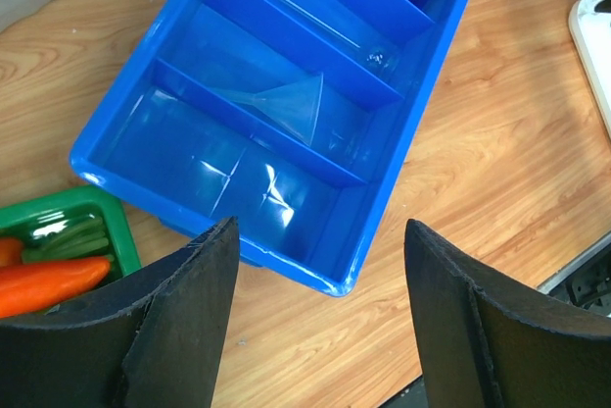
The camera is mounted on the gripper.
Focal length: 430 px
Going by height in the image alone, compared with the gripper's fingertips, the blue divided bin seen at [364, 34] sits higher.
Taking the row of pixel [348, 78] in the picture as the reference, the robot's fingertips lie below it.
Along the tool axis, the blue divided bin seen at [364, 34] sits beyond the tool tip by 28.7 centimetres.
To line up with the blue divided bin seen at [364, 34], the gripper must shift right.
